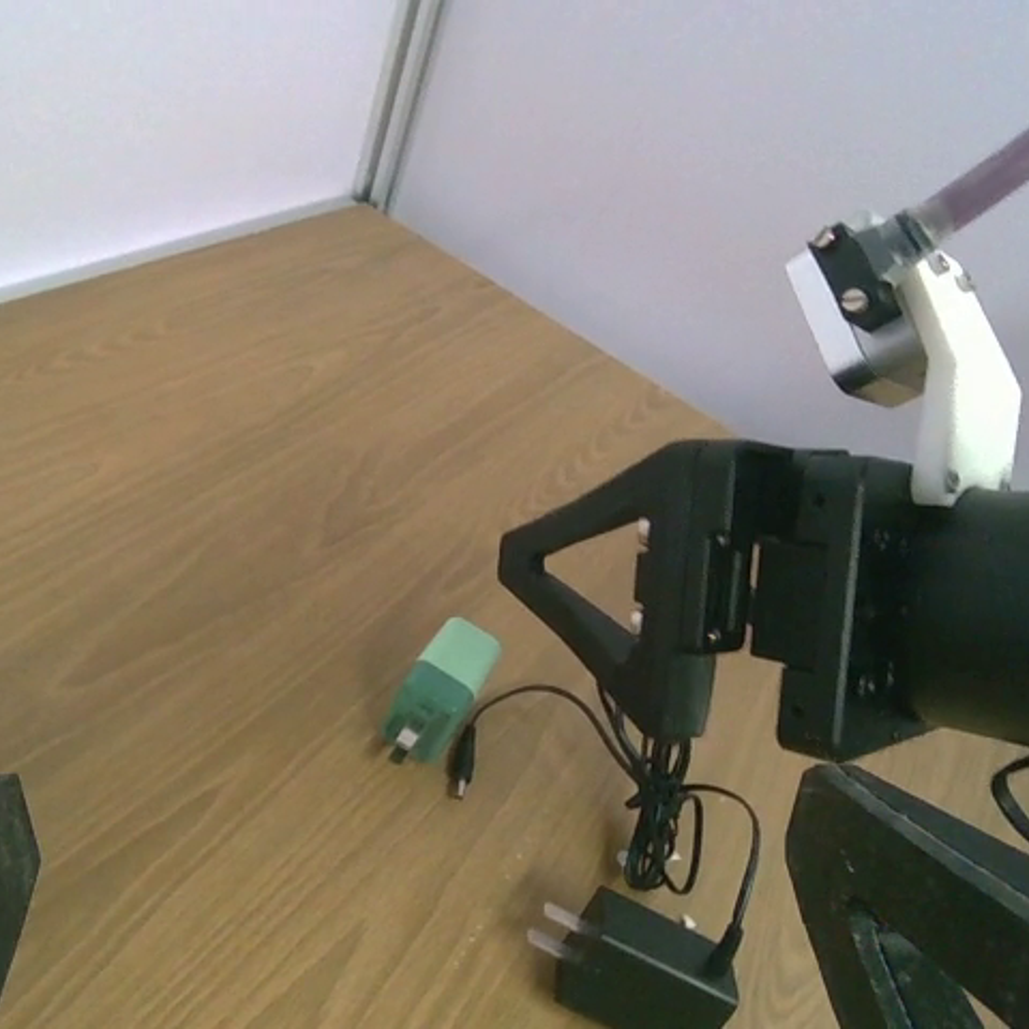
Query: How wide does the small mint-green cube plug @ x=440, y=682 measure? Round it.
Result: 0.03 m
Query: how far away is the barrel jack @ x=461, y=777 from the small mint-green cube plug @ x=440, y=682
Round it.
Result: 0.04 m
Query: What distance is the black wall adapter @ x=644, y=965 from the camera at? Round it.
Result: 0.27 m
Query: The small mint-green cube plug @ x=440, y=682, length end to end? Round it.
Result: 0.06 m
